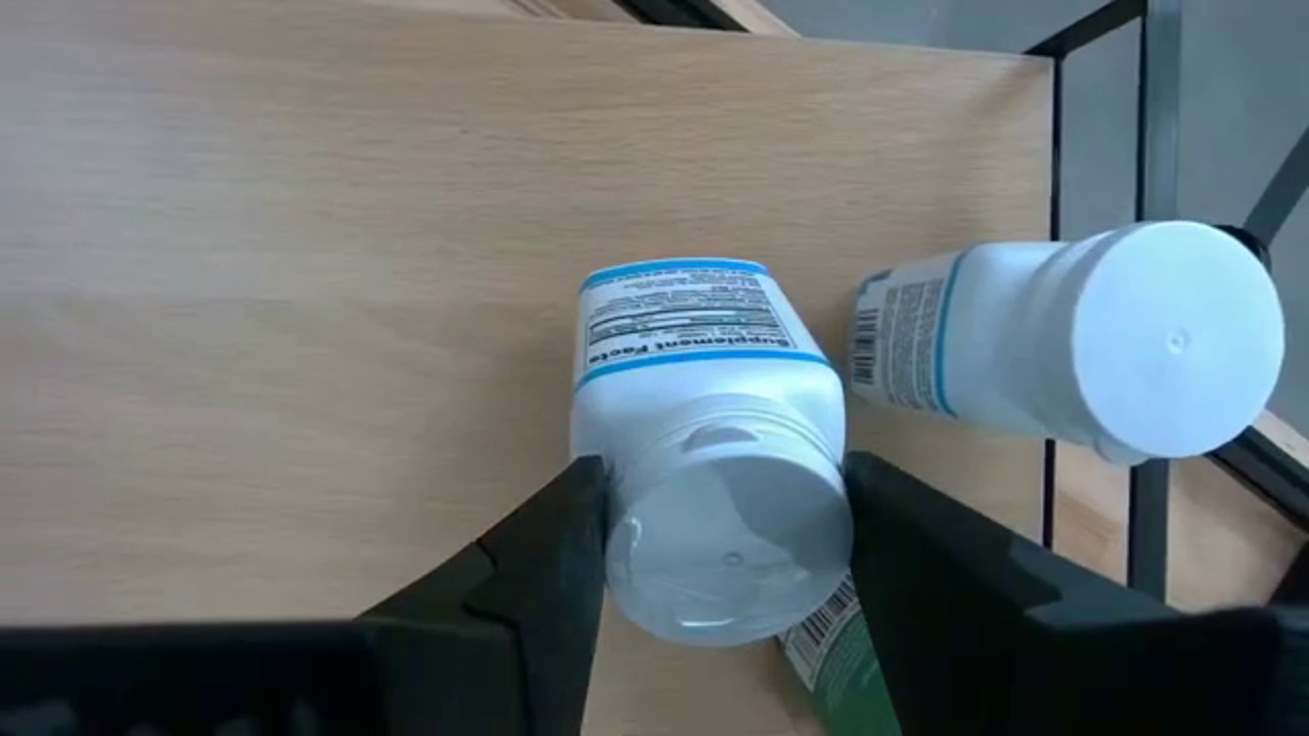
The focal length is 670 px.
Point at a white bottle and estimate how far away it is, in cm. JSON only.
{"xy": [706, 381], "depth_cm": 10.9}
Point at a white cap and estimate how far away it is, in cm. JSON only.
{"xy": [729, 510], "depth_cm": 9.5}
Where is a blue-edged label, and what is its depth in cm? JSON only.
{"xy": [684, 309], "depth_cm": 12.7}
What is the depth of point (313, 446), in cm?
16.9
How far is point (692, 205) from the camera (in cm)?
17.8
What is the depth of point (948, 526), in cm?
7.7
